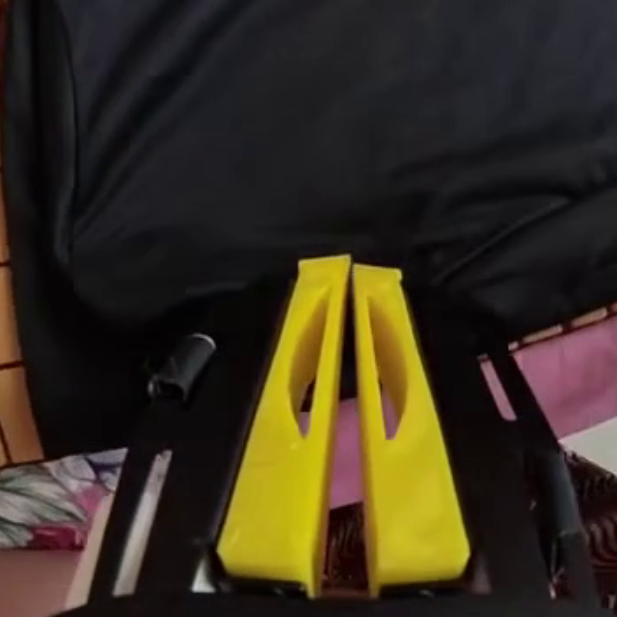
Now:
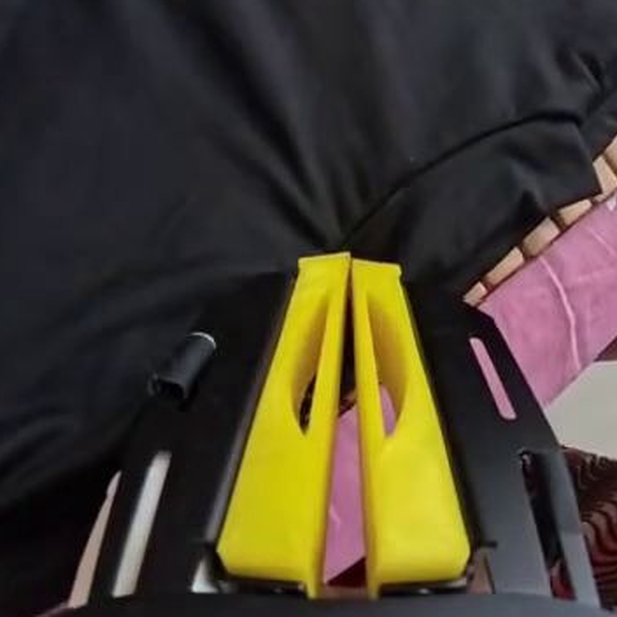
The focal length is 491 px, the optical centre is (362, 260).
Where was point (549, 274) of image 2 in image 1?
out of view
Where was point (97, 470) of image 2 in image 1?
hidden
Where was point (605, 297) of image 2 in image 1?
out of view
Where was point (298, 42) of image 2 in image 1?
[612, 43]
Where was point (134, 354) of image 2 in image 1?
[430, 225]
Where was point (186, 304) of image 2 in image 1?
[483, 203]
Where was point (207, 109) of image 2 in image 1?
[538, 61]
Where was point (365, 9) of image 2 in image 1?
out of view
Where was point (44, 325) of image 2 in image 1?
[363, 170]
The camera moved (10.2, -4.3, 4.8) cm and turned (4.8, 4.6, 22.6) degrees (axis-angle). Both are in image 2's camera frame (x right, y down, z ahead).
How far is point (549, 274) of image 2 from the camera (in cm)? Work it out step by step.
Same point in image 1: out of view, so can't triangulate
Depth by eye: about 23.9 cm
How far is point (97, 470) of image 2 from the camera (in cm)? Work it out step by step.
Same point in image 1: hidden, so can't triangulate
Depth by eye: about 17.2 cm
